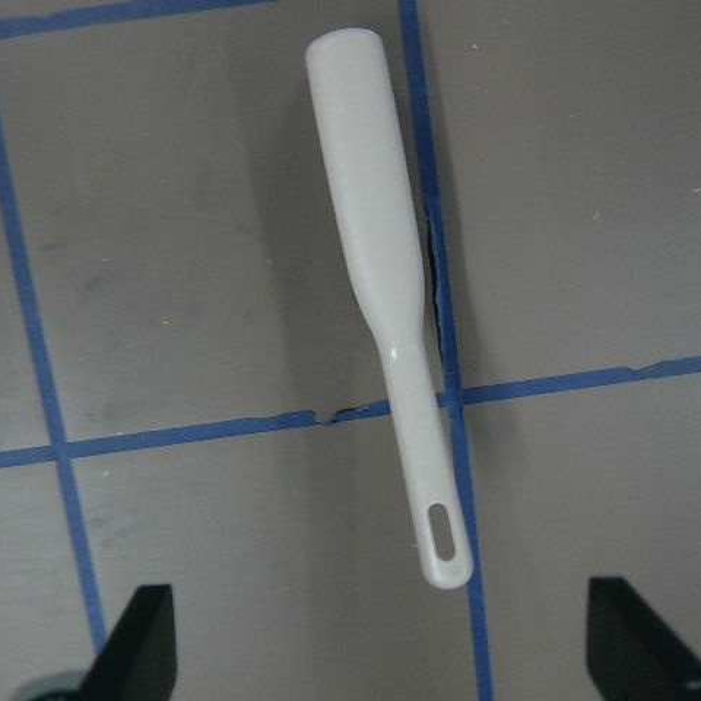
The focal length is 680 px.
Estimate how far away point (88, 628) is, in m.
0.422
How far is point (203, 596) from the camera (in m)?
0.421
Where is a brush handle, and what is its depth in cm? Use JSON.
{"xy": [348, 72], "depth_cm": 32.4}
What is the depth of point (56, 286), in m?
0.387
